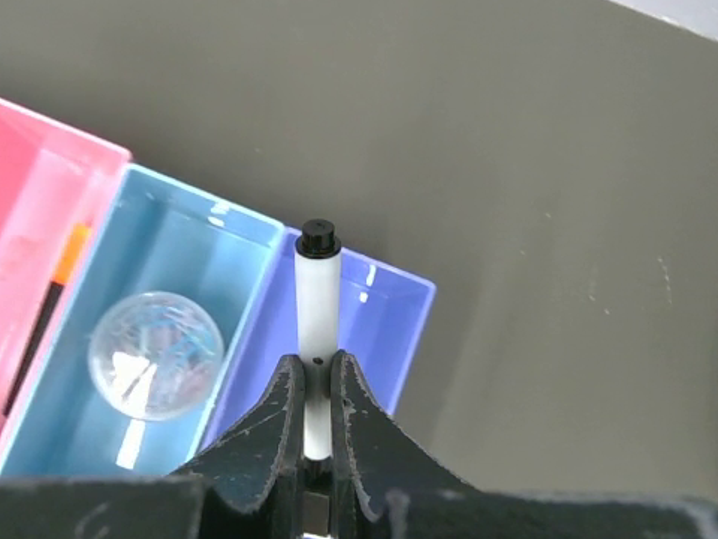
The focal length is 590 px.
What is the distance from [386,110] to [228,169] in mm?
100

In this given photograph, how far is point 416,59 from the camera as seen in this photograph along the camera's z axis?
0.357 metres

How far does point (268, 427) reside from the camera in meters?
0.095

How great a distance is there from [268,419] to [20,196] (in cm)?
27.7

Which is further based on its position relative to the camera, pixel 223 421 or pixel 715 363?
pixel 715 363

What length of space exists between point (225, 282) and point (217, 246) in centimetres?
2.0

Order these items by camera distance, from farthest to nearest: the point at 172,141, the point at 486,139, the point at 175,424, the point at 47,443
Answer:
the point at 486,139, the point at 172,141, the point at 175,424, the point at 47,443

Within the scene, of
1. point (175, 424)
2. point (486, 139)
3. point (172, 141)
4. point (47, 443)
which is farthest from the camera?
point (486, 139)

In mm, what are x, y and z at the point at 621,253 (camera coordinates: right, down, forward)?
(160, -9, 363)

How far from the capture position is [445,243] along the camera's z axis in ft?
1.136

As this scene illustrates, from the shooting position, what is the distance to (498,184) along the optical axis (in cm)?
35.6

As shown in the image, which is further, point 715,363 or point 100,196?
point 715,363

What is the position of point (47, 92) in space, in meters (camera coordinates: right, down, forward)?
(-0.174, -0.099, 0.320)

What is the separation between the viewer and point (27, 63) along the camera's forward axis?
12.59 inches

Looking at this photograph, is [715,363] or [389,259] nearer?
[389,259]

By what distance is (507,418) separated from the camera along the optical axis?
1.115ft

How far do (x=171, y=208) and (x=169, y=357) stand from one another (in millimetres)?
86

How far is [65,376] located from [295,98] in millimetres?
195

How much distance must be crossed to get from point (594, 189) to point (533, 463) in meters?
0.169

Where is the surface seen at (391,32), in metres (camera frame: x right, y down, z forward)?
(0.019, -0.142, 0.356)

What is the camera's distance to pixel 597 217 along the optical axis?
363 mm

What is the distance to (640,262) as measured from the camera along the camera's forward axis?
36.4 cm

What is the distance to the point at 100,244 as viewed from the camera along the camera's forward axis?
0.817ft
